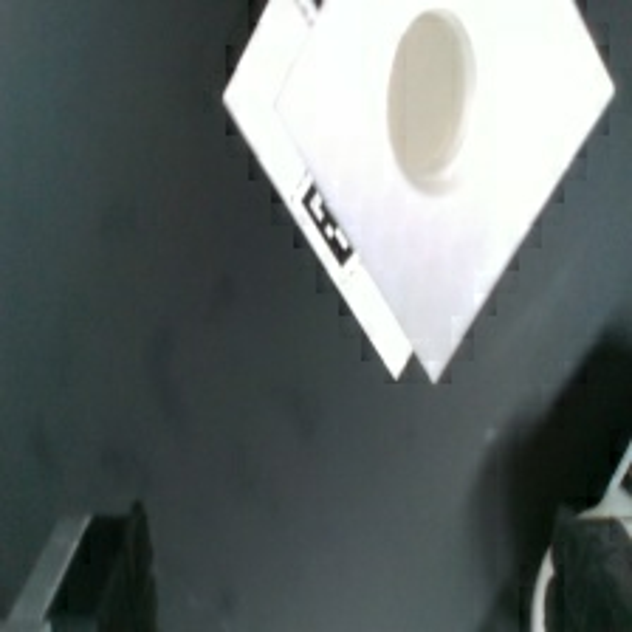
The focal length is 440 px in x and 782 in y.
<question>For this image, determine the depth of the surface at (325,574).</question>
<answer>roughly 8 inches</answer>
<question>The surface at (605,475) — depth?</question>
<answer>roughly 7 inches</answer>
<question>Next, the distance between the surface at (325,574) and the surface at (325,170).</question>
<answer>roughly 5 inches</answer>
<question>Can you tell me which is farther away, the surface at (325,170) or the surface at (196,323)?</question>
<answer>the surface at (196,323)</answer>
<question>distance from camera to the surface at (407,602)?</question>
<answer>roughly 8 inches</answer>
